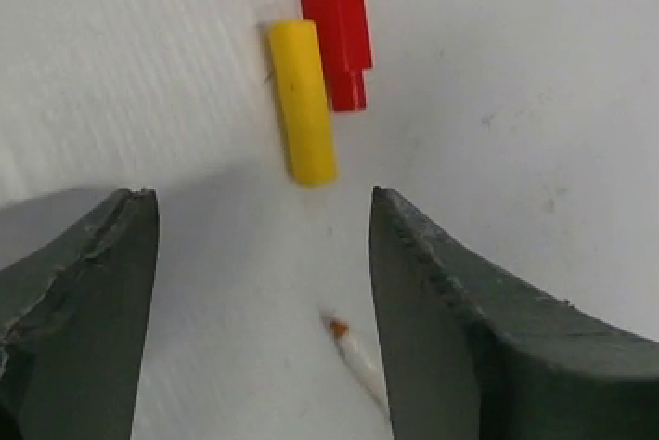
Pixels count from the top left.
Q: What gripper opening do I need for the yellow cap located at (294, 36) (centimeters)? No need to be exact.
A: 1 cm
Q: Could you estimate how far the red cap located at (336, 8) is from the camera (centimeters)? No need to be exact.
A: 18 cm
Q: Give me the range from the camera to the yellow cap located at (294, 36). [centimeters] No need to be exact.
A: 18 cm
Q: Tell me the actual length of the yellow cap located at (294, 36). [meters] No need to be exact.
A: 0.04 m
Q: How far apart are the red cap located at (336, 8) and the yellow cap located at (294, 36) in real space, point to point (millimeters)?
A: 15 mm
